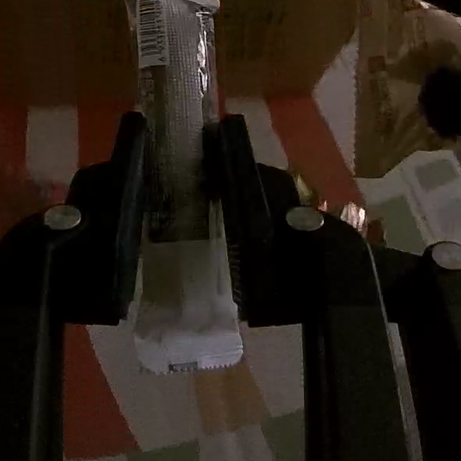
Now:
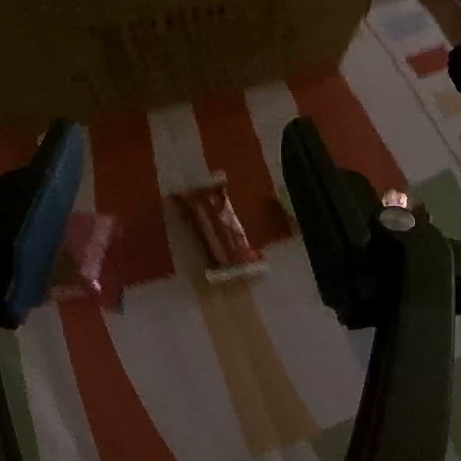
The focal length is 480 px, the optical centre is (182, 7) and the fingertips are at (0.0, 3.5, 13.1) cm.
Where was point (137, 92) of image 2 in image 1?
[134, 82]
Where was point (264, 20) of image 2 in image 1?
[258, 36]
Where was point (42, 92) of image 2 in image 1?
[48, 67]
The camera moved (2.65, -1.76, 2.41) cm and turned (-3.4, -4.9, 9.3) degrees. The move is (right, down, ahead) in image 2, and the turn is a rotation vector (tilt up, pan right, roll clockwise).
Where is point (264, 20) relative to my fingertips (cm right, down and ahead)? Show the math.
Same point in image 1: (258, 36)
Lens distortion: small
Corrected for the turn = (258, 36) rotated by (3.4, 4.9, -9.3) degrees = (302, -8)
Disparity in x = 302 - 264 = 38 px
Pixels from centre = 302 - 182 = 120 px
Depth = (focal length * move right - pixels from centre * move ahead) / disparity = (480 * 2.65 - 120 * 2.41) / 38 = (1272 - 289.2) / 38 = 982.8 / 38 = 25.9 cm
Right of the camera = (x - centre x) * depth / focal length = (264 - 182) * 25.9 / 480 = 4.4 cm
Down from the camera = (y - centre y) * depth / focal length = (20 - 7) * 25.9 / 480 = 0.7 cm
From the fingertips = (right, down, depth) - fingertips = (4.4, 0.7, 25.9) - (0.0, 3.5, 13.1) = (4.4, -2.8, 12.8) cm
Between the fingers? no
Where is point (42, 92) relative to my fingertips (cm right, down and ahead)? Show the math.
Same point in image 1: (48, 67)
Lens distortion: small
Corrected for the turn = (48, 67) rotated by (3.4, 4.9, -9.3) degrees = (101, 55)
Disparity in x = 101 - 42 = 59 px
Pixels from centre = 101 - 182 = -81 px
Depth = (focal length * move right - pixels from centre * move ahead) / disparity = (480 * 2.65 - (-81) * 2.41) / 59 = (1272 - (-195.21)) / 59 = 1467.21 / 59 = 24.9 cm
Right of the camera: about -7.6 cm
Down from the camera: about 4.6 cm
From the fingertips = (right, down, depth) - fingertips = (-7.6, 4.6, 24.9) - (0.0, 3.5, 13.1) = (-7.6, 1.1, 11.8) cm
Between the fingers? no
